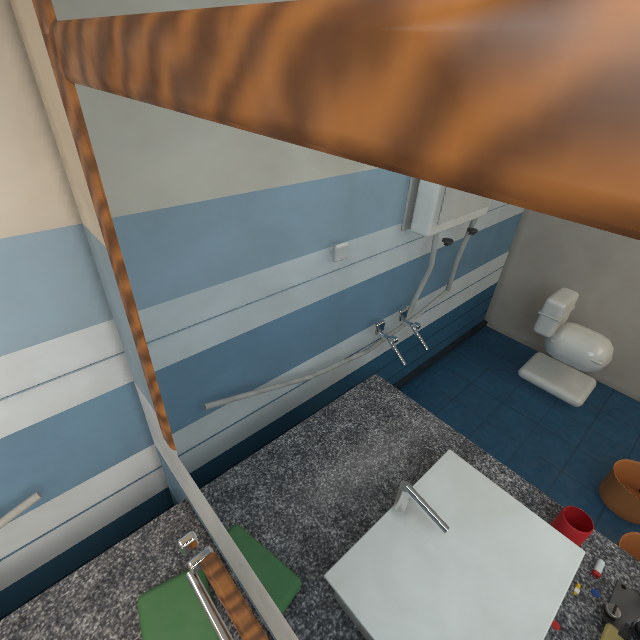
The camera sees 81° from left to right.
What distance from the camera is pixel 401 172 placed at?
5.22 inches

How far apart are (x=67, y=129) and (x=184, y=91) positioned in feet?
2.827

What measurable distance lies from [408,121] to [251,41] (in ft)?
0.296

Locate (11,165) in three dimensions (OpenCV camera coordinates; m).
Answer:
(-0.787, -0.394, 0.953)

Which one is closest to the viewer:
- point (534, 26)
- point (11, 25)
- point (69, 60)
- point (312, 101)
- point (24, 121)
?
point (534, 26)

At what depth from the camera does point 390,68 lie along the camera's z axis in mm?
118

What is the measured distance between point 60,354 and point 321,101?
142.3cm

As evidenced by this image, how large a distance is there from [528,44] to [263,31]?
110 millimetres

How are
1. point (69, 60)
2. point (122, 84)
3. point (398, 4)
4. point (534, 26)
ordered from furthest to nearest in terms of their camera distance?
point (69, 60) → point (122, 84) → point (398, 4) → point (534, 26)

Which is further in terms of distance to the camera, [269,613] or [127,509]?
[127,509]

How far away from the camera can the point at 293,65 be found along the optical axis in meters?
0.147

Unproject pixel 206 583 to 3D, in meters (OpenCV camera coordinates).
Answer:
(-0.388, 0.902, 1.279)

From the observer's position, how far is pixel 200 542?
142.1cm

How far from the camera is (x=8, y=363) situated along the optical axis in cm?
115.8

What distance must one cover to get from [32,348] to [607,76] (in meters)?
1.479

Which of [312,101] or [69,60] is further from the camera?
[69,60]

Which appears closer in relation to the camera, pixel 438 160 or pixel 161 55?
pixel 438 160

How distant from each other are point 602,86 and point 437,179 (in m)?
0.047

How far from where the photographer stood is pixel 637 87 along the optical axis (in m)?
0.079

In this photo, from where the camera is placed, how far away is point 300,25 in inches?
5.46

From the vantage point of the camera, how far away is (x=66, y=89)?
0.399 metres

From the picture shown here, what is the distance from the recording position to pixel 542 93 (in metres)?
0.091

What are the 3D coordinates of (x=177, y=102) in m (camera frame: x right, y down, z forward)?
(-0.088, -0.134, 0.229)
